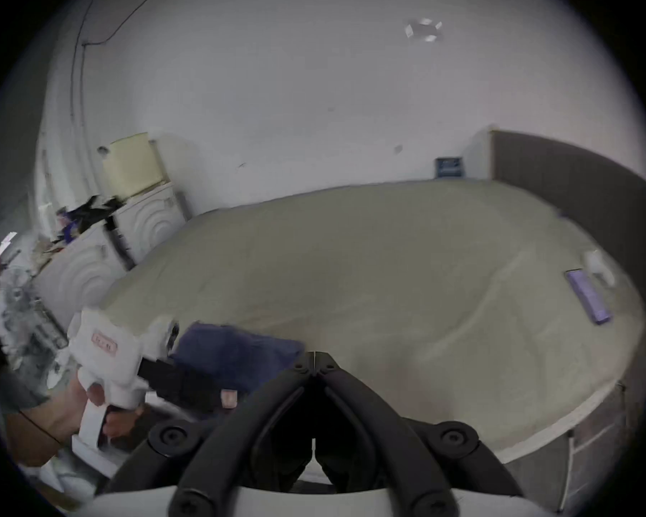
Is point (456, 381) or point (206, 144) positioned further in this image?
point (206, 144)

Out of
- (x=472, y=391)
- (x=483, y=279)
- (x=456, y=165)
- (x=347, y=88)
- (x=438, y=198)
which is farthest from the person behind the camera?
(x=456, y=165)

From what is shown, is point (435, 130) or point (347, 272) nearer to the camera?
point (347, 272)

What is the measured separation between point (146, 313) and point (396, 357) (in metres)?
0.686

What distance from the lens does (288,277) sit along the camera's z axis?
0.471m

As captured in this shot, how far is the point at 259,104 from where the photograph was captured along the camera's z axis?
3.148 ft

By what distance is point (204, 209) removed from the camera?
1.428 meters

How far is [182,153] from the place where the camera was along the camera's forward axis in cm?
117.5

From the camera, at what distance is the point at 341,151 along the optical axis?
3.505 feet

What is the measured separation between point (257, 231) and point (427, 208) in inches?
25.75

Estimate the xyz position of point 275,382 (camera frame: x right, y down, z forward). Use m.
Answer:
(-0.020, 0.053, 0.075)

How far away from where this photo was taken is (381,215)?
684mm

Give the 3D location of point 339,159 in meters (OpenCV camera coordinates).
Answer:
(0.100, -0.575, 1.095)

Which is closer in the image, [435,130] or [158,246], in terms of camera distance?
[435,130]

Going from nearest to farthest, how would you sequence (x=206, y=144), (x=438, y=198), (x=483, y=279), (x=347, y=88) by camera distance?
(x=483, y=279)
(x=438, y=198)
(x=347, y=88)
(x=206, y=144)

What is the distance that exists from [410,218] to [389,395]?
543mm

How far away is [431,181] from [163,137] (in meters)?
1.930

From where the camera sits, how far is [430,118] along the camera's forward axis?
863 millimetres

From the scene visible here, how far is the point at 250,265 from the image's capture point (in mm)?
557

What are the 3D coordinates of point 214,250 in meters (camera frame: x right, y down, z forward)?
(-0.422, -0.034, 0.723)

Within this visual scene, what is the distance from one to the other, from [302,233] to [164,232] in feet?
3.622

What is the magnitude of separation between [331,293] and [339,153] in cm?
95.8

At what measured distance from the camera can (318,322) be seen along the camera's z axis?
0.342 metres
